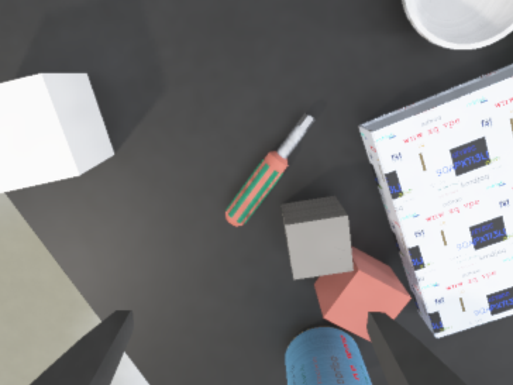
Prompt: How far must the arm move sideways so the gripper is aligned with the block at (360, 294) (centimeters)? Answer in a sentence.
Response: The left-right offset of the block at (360, 294) with respect to the end effector is 7.8 centimeters to the right.

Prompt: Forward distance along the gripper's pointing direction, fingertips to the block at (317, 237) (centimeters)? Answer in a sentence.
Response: The forward distance from the fingertips along the gripper's axis to the block at (317, 237) is 11.8 centimeters.

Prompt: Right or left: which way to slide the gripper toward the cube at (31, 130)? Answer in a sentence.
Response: In the photo, the cube at (31, 130) is found to the left of the gripper.

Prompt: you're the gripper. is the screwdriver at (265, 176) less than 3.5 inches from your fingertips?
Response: No

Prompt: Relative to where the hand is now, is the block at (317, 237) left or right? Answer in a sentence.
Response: Horizontally, the block at (317, 237) is offset from the gripper to the right.

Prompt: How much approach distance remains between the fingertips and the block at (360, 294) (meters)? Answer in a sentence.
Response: In the gripper's forward direction, the gap from the tips to the block at (360, 294) measures 0.115 meters.

